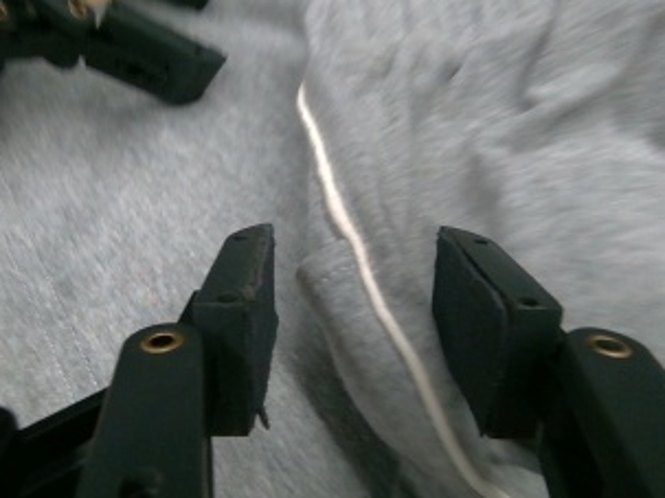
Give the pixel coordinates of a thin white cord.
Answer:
[350,233]

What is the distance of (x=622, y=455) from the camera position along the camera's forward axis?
0.052 meters

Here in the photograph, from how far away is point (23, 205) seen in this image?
15.1cm

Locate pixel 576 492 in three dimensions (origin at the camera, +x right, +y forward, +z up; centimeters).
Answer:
(3.2, 6.4, -3.2)

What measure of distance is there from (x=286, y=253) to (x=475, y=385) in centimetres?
7.2

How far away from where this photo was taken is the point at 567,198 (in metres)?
0.140

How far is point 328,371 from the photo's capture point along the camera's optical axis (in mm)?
115

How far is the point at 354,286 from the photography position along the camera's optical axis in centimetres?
10.4

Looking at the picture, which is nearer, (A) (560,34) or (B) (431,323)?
(B) (431,323)

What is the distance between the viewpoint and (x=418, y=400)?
0.296 ft

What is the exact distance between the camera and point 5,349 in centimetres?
13.0

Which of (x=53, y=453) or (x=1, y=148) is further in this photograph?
(x=1, y=148)

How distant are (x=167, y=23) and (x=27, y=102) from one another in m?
0.063

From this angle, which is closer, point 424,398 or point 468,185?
point 424,398

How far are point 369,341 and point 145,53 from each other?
116mm

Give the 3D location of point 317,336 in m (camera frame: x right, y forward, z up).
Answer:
(-0.004, 0.121, -0.022)

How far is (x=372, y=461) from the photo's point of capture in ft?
0.340

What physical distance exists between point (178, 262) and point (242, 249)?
0.187ft
